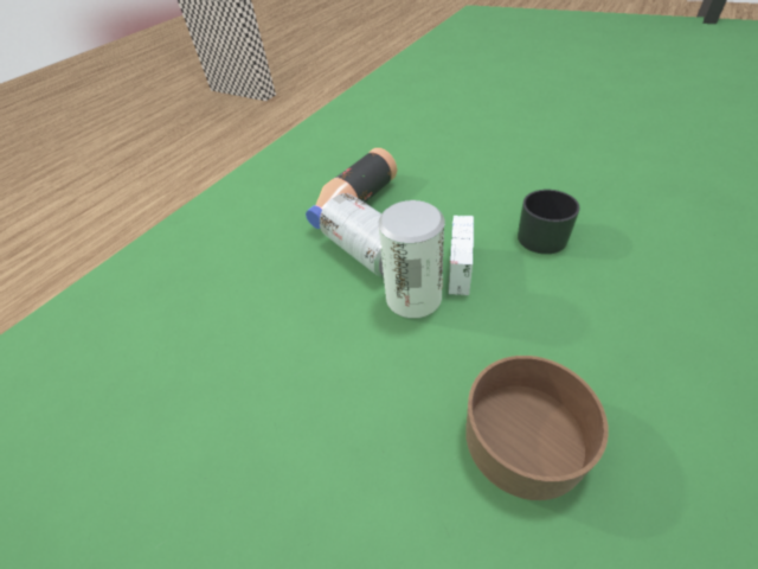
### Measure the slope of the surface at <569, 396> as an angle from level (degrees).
88

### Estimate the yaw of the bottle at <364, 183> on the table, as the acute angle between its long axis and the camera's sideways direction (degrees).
53

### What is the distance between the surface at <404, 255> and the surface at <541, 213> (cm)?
25.9

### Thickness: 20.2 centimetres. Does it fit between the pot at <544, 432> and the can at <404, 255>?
No

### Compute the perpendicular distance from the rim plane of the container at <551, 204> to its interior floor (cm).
4.7

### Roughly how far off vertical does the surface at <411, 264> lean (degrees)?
0

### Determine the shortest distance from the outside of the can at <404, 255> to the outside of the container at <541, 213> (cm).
13.4

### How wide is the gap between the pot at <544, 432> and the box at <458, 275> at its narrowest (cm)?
12.1

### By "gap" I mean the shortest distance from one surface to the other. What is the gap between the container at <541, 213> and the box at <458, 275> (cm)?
6.4

